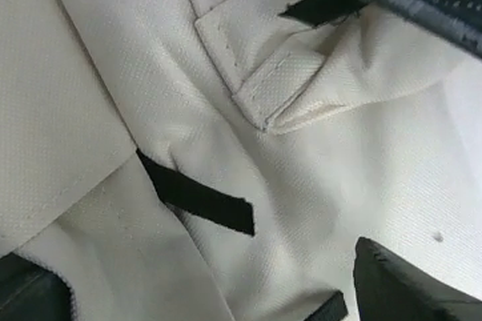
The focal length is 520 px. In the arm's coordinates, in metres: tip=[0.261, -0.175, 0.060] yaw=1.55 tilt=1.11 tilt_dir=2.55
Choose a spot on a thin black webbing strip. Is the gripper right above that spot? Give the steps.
Thin black webbing strip: at (179, 192)
Where the gripper would land: (220, 254)
Error right in the image ≈ -0.009 m
Error up in the image ≈ 0.018 m
Image right, in the arm's axes = (cos(yaw), sin(yaw)) = (cos(1.55), sin(1.55)) = (0.021, 1.000)
Image up, in the arm's axes = (-sin(yaw), cos(yaw)) = (-1.000, 0.021)
Move = error right × image right + error up × image up = -0.009 × (0.021, 1.000) + 0.018 × (-1.000, 0.021) = (-0.018, -0.009) m
New position = tip + move = (0.261, -0.175) + (-0.018, -0.009) = (0.243, -0.184) m
Distance to move = √((-0.018)² + (-0.009)²) = 0.02012 m
Lined up (within 0.02 m)? 0.02012 ≥ 0.02, so no
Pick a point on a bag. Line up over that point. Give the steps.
Bag: at (67, 43)
Where the gripper would land: (220, 254)
Error right in the image ≈ -0.039 m
Error up in the image ≈ 0.056 m
Image right, in the arm's axes = (cos(yaw), sin(yaw)) = (cos(1.55), sin(1.55)) = (0.021, 1.000)
Image up, in the arm's axes = (-sin(yaw), cos(yaw)) = (-1.000, 0.021)
Move = error right × image right + error up × image up = -0.039 × (0.021, 1.000) + 0.056 × (-1.000, 0.021) = (-0.057, -0.038) m
New position = tip + move = (0.261, -0.175) + (-0.057, -0.038) = (0.204, -0.213) m
Distance to move = √((-0.057)² + (-0.038)²) = 0.069 m
Lined up before moving (within 0.02 m)? 0.069 ≥ 0.02, so no
